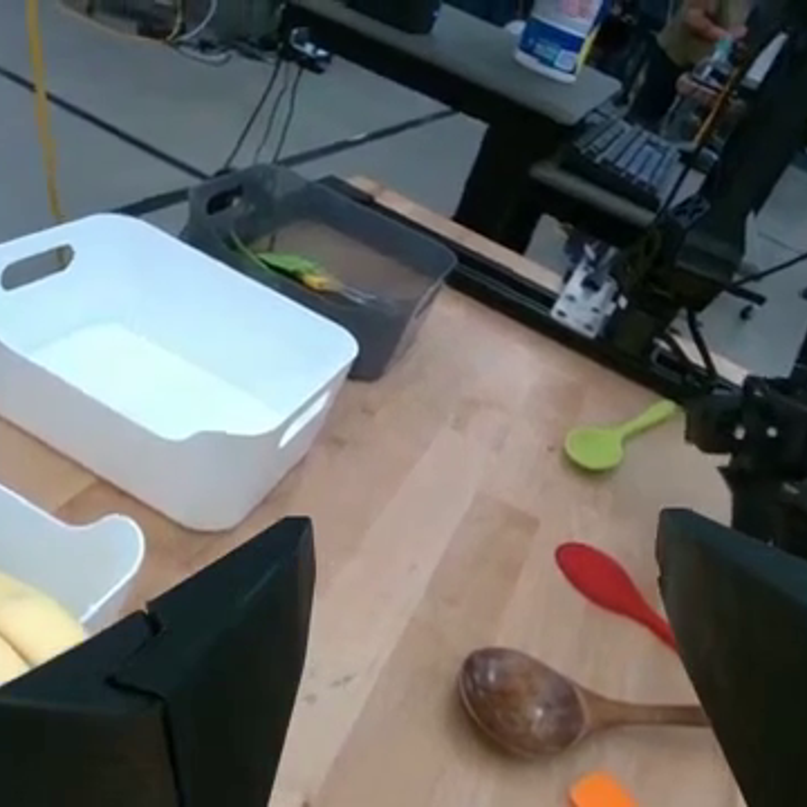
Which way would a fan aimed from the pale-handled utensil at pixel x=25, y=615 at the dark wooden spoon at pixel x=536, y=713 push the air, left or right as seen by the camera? right
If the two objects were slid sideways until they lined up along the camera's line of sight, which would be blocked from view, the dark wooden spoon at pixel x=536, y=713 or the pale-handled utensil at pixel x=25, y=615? the dark wooden spoon
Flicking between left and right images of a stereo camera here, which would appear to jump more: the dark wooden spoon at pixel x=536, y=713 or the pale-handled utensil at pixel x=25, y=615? the pale-handled utensil
